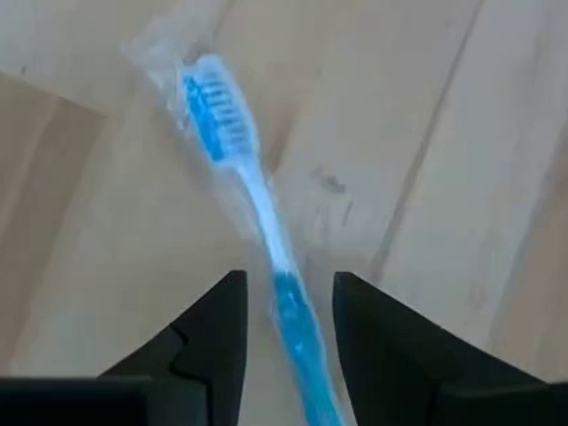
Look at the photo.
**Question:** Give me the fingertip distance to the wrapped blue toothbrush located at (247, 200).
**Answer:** 33 mm

